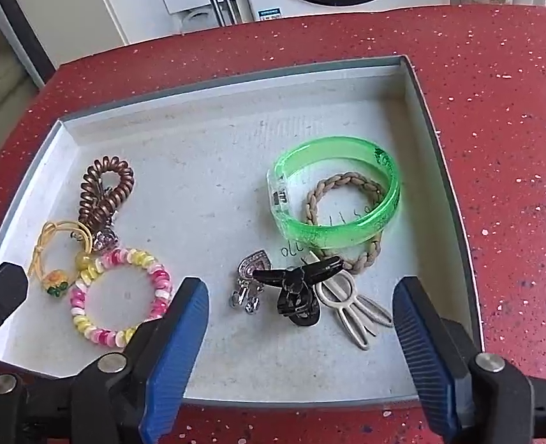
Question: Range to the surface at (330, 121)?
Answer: 260 mm

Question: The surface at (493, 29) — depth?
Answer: 288 mm

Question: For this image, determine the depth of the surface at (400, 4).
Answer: 965 mm

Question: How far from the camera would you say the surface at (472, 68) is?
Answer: 265 mm

